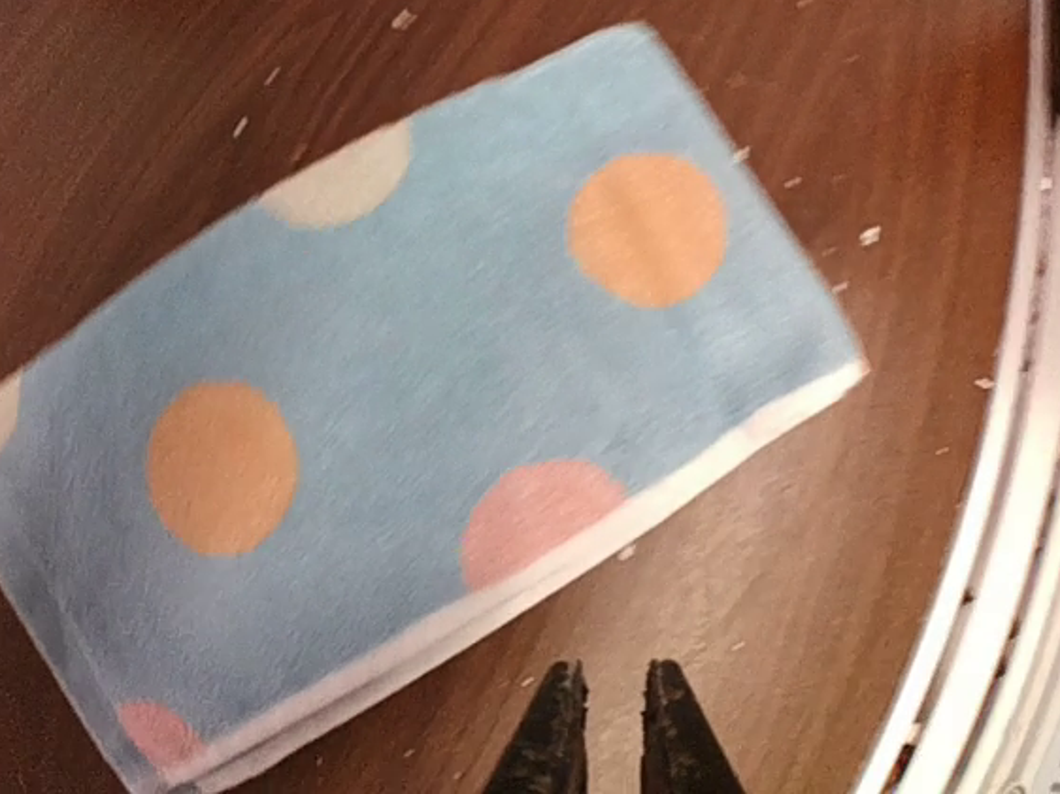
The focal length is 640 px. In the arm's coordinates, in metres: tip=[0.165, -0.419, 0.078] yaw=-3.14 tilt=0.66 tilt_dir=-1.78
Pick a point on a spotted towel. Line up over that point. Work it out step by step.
Spotted towel: at (483, 342)
Going straight down, the gripper lands at: (568, 611)
Gap right in the picture ≈ -0.025 m
Gap up in the picture ≈ 0.073 m
Picture right, in the arm's axes = (cos(yaw), sin(yaw)) = (cos(-3.14), sin(-3.14)) = (-1.000, -0.002)
Picture up, in the arm's axes = (-sin(yaw), cos(yaw)) = (0.002, -1.000)
Move = gap right · picture right + gap up · picture up = -0.025 · (-1.000, -0.002) + 0.073 · (0.002, -1.000) = (0.025, -0.073) m
New position = tip + move = (0.165, -0.419) + (0.025, -0.073) = (0.190, -0.492) m
Distance to move = √(0.025² + (-0.073)²) = 0.077 m
Lined up before moving (within 0.02 m)? 0.077 ≥ 0.02, so no
